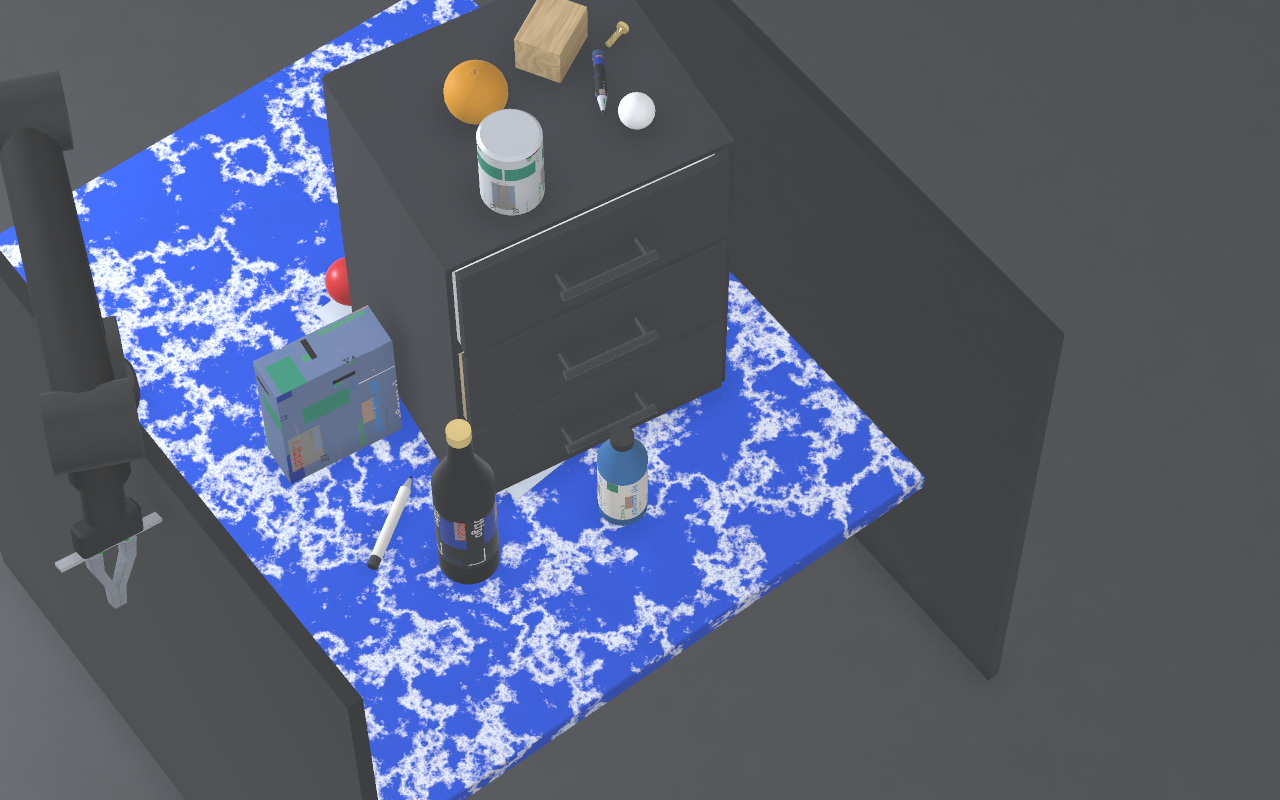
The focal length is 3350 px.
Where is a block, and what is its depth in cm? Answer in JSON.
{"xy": [551, 38], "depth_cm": 387.4}
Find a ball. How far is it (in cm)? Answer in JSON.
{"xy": [636, 110], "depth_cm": 383.8}
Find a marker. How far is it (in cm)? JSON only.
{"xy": [600, 78], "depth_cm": 389.5}
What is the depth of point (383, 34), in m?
4.599
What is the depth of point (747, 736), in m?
4.868
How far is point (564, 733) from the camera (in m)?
4.870
